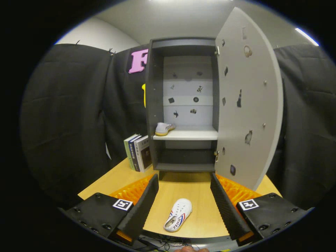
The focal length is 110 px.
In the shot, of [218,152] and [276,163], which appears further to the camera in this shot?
[276,163]

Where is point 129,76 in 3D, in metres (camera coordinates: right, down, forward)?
(-0.356, -0.494, 0.894)

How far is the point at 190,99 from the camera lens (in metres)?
0.753

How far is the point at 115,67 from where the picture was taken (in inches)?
35.44

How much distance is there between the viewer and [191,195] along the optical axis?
454 millimetres

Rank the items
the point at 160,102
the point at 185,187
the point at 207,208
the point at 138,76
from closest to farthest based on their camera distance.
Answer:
the point at 207,208
the point at 185,187
the point at 160,102
the point at 138,76

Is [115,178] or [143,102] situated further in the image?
[143,102]

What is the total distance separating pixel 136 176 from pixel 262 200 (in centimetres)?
72.6

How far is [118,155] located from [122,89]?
2.275 feet

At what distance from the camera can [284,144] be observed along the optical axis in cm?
53.9

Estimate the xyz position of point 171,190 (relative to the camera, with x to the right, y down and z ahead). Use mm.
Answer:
(6, 382, 512)

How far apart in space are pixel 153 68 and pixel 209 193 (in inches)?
30.32

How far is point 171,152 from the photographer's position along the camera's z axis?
0.763 metres

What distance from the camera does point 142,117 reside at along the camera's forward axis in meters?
0.928

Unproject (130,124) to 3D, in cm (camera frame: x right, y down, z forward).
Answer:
(-32.7, -1.8, 95.6)

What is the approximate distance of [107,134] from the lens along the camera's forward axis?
0.981 meters

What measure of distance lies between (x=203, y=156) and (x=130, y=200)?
25.54 inches

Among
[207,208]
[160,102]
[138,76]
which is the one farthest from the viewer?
[138,76]

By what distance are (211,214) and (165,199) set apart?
22.9cm

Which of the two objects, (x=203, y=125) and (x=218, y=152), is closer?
(x=218, y=152)

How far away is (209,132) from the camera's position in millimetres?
595

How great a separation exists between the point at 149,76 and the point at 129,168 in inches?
27.15

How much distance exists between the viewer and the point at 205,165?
1.835 ft
